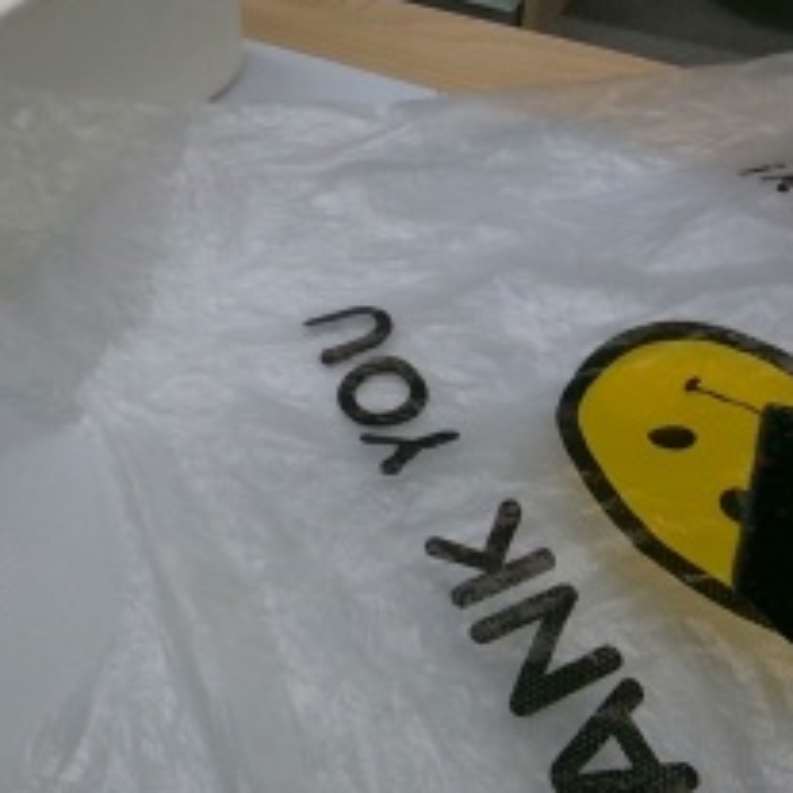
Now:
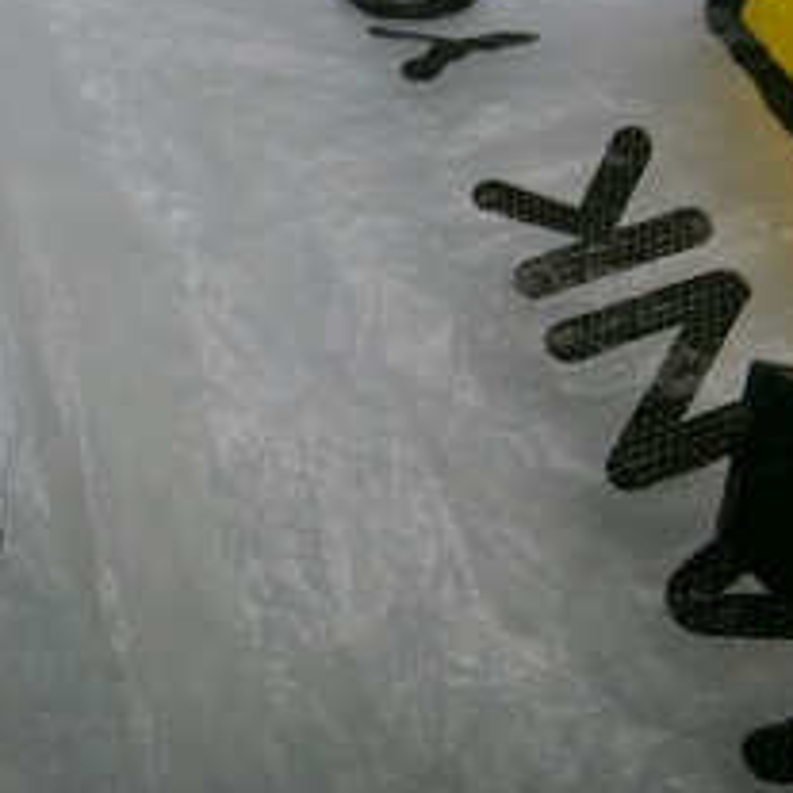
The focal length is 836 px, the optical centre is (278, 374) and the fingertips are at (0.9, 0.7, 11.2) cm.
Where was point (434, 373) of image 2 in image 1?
[412, 653]
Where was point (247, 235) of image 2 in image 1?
[300, 574]
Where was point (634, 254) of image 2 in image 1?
[515, 578]
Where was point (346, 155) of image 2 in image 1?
[353, 523]
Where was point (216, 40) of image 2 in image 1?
[271, 450]
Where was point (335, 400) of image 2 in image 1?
[359, 672]
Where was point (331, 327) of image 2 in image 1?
[353, 628]
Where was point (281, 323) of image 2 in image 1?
[324, 627]
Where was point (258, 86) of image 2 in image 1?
[298, 480]
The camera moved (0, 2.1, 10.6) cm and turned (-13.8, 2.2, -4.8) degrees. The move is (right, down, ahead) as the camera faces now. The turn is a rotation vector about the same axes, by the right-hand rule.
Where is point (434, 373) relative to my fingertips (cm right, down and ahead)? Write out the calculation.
In image 1: (412, 653)
Lens distortion: small
With the camera's turn undone = (412, 653) rotated by (13.8, -2.2, 4.8) degrees = (359, 450)
Parallax in y = 450 − 373 = 77 px
Pixels from centre = 450 − 374 = 76 px
Depth = (focal length × move down − pixels from centre × move ahead) / parallax = (836 × 2.1 − 76 × 10.6) / 77 = (1755.6 − 805.6) / 77 = 950 / 77 = 12.3 cm
Right of the camera = (x − centre x) × depth / focal length = (434 − 278) × 12.3 / 836 = 2.3 cm
Down from the camera = (y − centre y) × depth / focal length = (373 − 374) × 12.3 / 836 = 0.0 cm
From the fingertips = (right, down, depth) − fingertips = (2.3, 0.0, 12.3) − (0.9, 0.7, 11.2) = (1.4, -0.7, 1.1) cm
Is that point where the fingertips would close? maybe
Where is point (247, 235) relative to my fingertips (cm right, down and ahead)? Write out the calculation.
In image 1: (300, 574)
Lens distortion: small
With the camera's turn undone = (300, 574) rotated by (13.8, -2.2, 4.8) degrees = (260, 369)
Parallax in y = 369 − 235 = 134 px
Pixels from centre = 369 − 374 = -5 px
Depth = (focal length × move down − pixels from centre × move ahead) / parallax = (836 × 2.1 − (-5) × 10.6) / 134 = (1755.6 − (-53)) / 134 = 1808.6 / 134 = 13.5 cm
Right of the camera = (x − centre x) × depth / focal length = (247 − 278) × 13.5 / 836 = -0.5 cm
Down from the camera = (y − centre y) × depth / focal length = (235 − 374) × 13.5 / 836 = -2.2 cm
From the fingertips = (right, down, depth) − fingertips = (-0.5, -2.2, 13.5) − (0.9, 0.7, 11.2) = (-1.4, -2.9, 2.3) cm
Is that point where the fingertips would close? no
